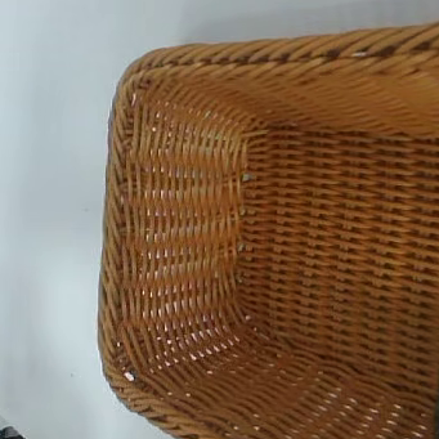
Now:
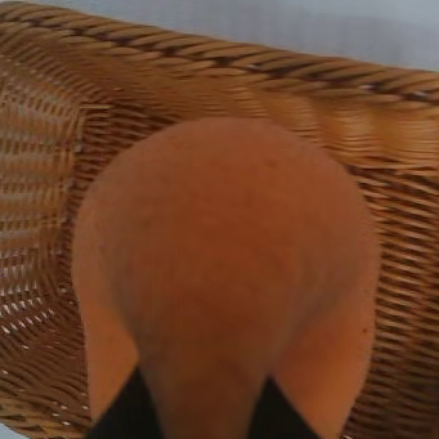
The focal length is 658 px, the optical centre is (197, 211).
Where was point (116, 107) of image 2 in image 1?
[273, 130]
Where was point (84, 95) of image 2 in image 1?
[242, 124]
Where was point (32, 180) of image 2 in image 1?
[205, 213]
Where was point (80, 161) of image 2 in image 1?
[247, 189]
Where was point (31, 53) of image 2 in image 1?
[183, 93]
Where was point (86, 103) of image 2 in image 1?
[246, 132]
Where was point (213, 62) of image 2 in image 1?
[322, 59]
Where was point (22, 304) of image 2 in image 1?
[208, 332]
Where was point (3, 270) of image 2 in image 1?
[188, 301]
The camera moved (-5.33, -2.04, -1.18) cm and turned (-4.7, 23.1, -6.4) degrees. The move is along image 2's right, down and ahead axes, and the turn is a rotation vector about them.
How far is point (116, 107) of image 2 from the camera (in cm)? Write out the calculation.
Match in image 1: (273, 130)
Lens distortion: small
With the camera's turn undone = (273, 130) rotated by (4.7, -23.1, 6.4) degrees = (14, 64)
Parallax in x = 14 - 116 = -102 px
Pixels from centre = 14 - 197 = -183 px
Depth = (focal length · move right - pixels from centre · move ahead) / parallax = (658 · (-5.33) - (-183) · (-1.18)) / (-102) = (-3507.14 - 215.94) / (-102) = -3723.08 / (-102) = 36.5 cm
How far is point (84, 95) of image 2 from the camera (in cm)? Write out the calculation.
Match in image 1: (242, 124)
Lens distortion: small
With the camera's turn undone = (242, 124) rotated by (4.7, -23.1, 6.4) degrees = (-19, 52)
Parallax in x = -19 - 84 = -103 px
Pixels from centre = -19 - 197 = -216 px
Depth = (focal length · move right - pixels from centre · move ahead) / parallax = (658 · (-5.33) - (-216) · (-1.18)) / (-103) = (-3507.14 - 254.88) / (-103) = -3762.02 / (-103) = 36.5 cm
